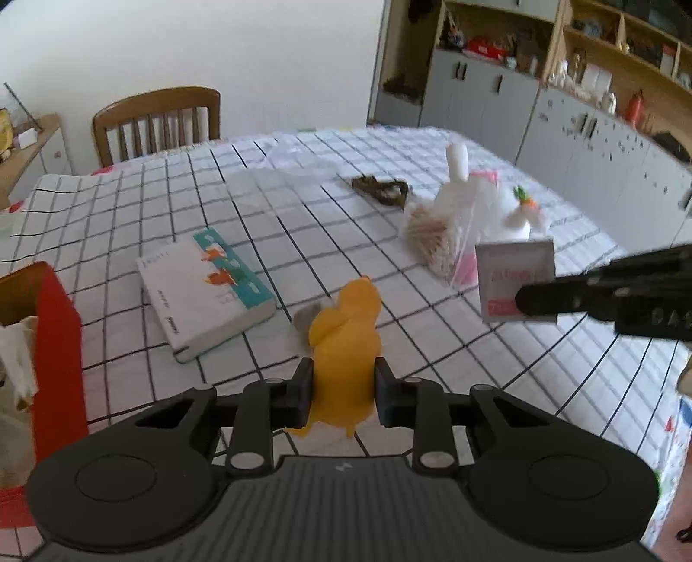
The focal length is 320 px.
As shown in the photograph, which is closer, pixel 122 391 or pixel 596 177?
pixel 122 391

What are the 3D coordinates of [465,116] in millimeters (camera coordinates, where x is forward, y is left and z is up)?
(2146, -948, 1328)

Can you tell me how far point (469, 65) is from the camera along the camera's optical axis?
1890 millimetres

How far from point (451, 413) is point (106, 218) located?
422mm

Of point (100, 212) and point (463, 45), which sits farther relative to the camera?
point (463, 45)

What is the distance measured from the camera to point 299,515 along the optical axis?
0.148 feet

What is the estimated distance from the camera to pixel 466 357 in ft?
0.79

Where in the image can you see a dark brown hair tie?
(381, 190)

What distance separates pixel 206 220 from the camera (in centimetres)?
33.5

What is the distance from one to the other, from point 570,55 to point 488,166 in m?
2.04

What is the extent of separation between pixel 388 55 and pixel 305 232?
316.6 centimetres

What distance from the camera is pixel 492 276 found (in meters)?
0.18

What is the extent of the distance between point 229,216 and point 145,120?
2.893 feet

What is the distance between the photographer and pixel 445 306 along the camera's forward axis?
279 millimetres

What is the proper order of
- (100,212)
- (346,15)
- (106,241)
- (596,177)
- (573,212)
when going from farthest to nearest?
(596,177), (346,15), (573,212), (100,212), (106,241)

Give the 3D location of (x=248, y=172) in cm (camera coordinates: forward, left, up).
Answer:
(42.3, 13.3, 16.2)

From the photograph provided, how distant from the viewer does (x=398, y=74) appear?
271.7cm

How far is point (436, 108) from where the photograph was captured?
233.3 centimetres

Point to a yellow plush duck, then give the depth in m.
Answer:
(346,341), 0.148 m

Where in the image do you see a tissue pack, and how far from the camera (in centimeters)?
[207, 289], 23.2 centimeters
